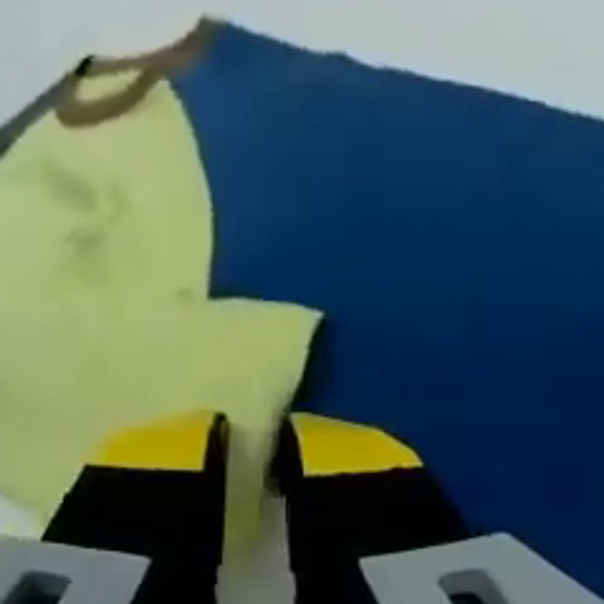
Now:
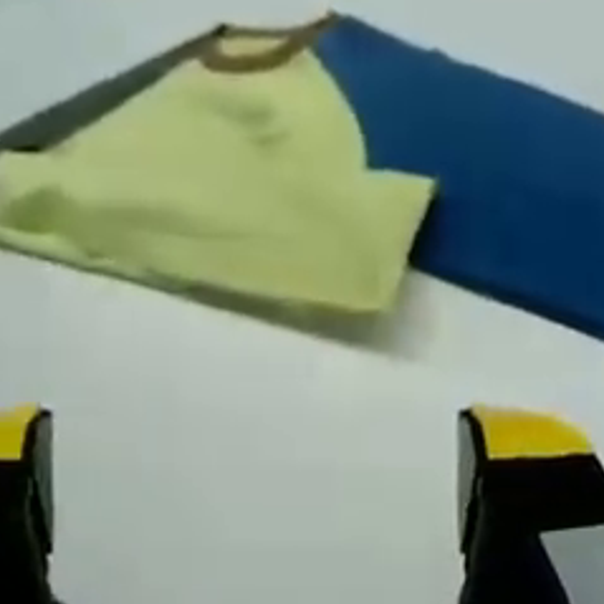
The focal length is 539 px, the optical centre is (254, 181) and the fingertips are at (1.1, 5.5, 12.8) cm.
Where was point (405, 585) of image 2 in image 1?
out of view
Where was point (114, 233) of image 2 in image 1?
out of view
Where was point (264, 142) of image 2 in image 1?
[83, 240]
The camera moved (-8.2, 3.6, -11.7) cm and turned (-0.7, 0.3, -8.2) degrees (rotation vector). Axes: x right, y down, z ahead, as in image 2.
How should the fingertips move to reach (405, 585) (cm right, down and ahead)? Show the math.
Same point in image 1: out of view, so can't triangulate
Estimated depth ≈ 14.1 cm
Right of the camera ≈ 5.2 cm
Down from the camera ≈ 13.9 cm
Offset = (right, down, depth) − fingertips = (5.2, 13.9, 14.1) − (1.1, 5.5, 12.8) = (4.1, 8.4, 1.3) cm
Between the fingers? no
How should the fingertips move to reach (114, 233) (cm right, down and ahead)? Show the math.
Same point in image 1: out of view, so can't triangulate
Estimated depth ≈ 32.0 cm
Right of the camera ≈ -8.5 cm
Down from the camera ≈ 3.2 cm
Offset = (right, down, depth) − fingertips = (-8.5, 3.2, 32.0) − (1.1, 5.5, 12.8) = (-9.6, -2.3, 19.2) cm
Between the fingers? no
